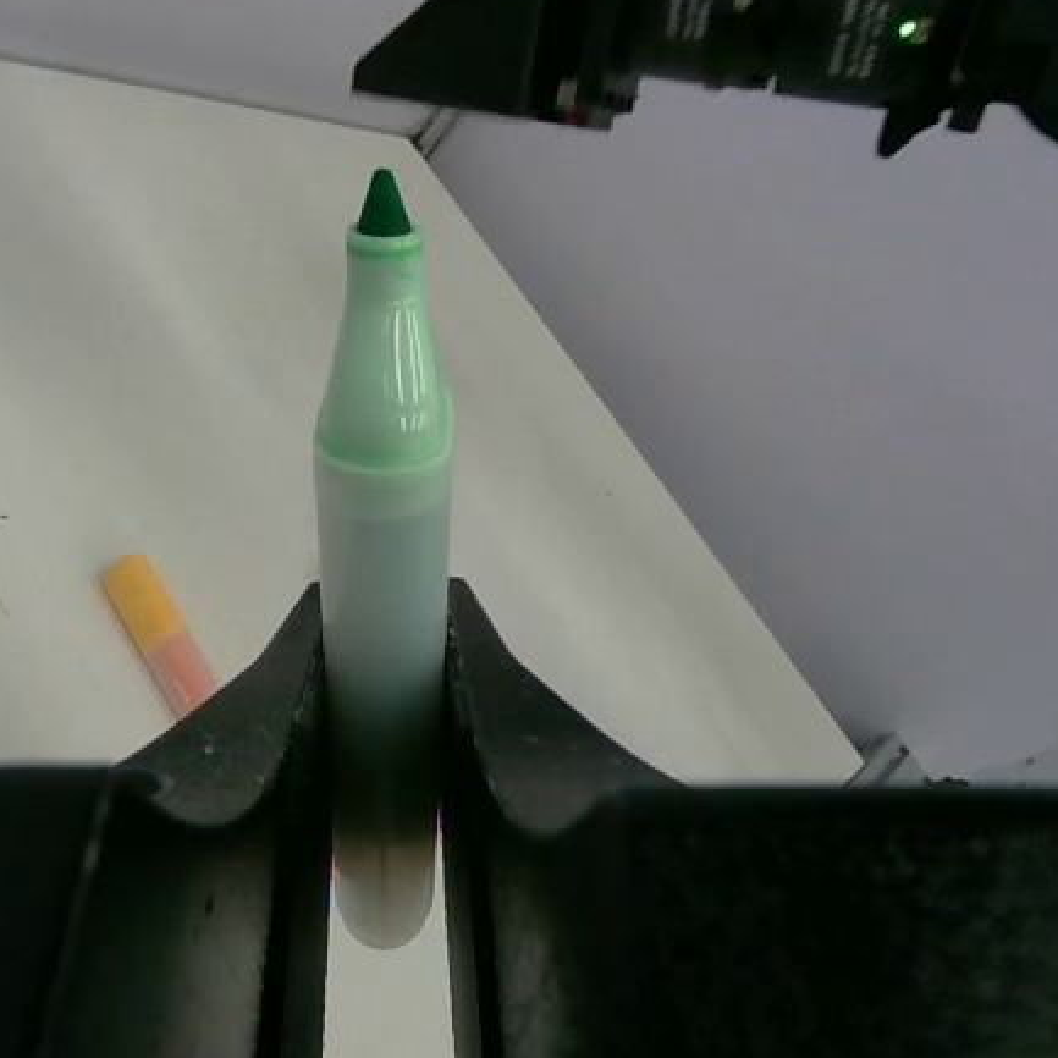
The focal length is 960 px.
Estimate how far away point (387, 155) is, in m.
0.914
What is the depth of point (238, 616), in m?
0.480
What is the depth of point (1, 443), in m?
0.460
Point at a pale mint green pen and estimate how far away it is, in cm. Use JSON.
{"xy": [384, 465], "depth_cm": 9.4}
